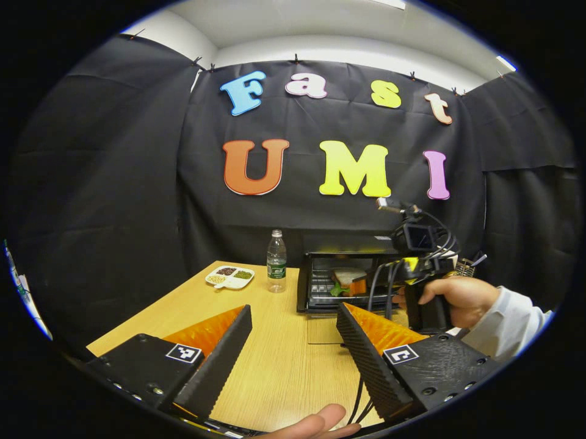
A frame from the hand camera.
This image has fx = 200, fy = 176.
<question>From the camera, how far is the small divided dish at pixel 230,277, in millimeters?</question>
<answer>593</answer>
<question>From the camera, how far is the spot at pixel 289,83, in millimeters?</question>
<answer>769</answer>
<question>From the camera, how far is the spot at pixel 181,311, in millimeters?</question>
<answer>374</answer>
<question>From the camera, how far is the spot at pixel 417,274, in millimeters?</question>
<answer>189</answer>
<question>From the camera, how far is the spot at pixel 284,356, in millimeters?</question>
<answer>276</answer>
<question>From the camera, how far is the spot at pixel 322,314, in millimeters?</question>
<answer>420</answer>
